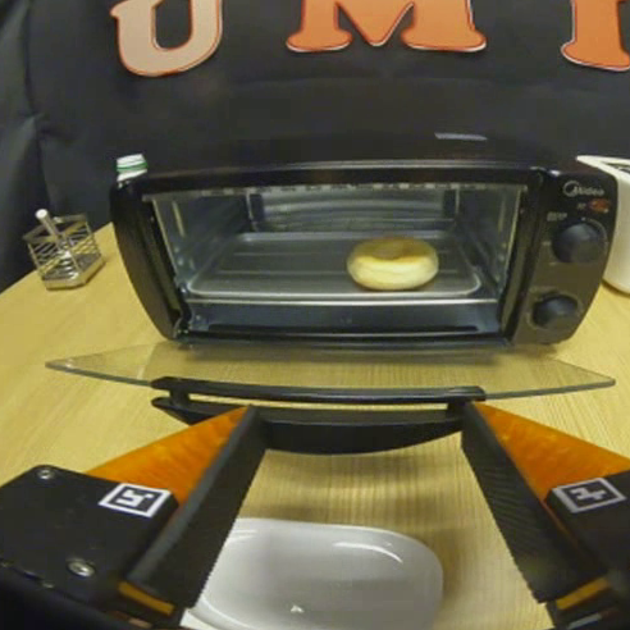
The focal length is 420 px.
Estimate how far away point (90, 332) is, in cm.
45.0
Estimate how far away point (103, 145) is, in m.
0.868
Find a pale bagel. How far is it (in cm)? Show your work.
Location: (395, 260)
Edge pixels: (347, 263), (438, 263)
Apparent size = 438 - 347 = 91 px
True size ~ 8.3 cm
Distance = focal length * true size / apparent size = 420 * 8.3 / 91 = 38.3 cm
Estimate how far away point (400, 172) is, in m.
0.301
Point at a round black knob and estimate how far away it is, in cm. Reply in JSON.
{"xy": [576, 243], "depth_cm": 29.1}
